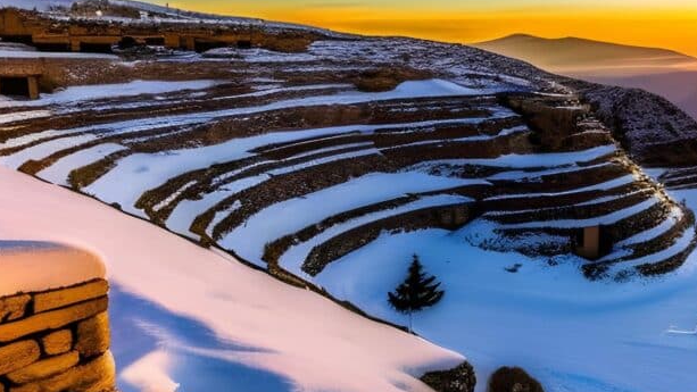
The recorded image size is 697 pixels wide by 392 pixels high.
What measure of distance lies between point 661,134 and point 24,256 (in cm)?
5053

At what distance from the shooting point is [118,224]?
8.20 m

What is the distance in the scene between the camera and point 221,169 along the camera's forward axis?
18263 mm

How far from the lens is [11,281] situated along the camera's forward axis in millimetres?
3359

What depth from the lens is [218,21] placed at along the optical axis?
3921 centimetres

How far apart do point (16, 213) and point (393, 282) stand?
12.9 m

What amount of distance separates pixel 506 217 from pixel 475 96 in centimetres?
847

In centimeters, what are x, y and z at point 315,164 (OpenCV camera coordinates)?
(-101, -97, 2027)

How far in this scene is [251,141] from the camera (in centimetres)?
2077

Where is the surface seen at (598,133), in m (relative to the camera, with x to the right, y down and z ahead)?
(9.59, -2.39, 25.63)

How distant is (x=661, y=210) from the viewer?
2260 cm

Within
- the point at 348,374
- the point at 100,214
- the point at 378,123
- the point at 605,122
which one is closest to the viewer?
the point at 348,374

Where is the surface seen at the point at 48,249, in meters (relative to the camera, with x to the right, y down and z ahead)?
(-1.61, 0.29, 3.53)

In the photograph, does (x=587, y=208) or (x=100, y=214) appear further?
(x=587, y=208)

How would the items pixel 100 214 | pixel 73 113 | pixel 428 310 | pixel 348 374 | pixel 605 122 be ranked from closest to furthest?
pixel 348 374
pixel 100 214
pixel 428 310
pixel 73 113
pixel 605 122

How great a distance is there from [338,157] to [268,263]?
7.15m

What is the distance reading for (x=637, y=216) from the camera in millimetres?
21471

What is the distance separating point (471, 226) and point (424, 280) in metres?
4.25

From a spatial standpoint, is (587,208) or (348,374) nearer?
(348,374)

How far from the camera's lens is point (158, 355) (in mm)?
4944

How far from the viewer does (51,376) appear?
11.7ft

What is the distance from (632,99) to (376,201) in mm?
39859

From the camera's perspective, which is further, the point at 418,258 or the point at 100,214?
the point at 418,258
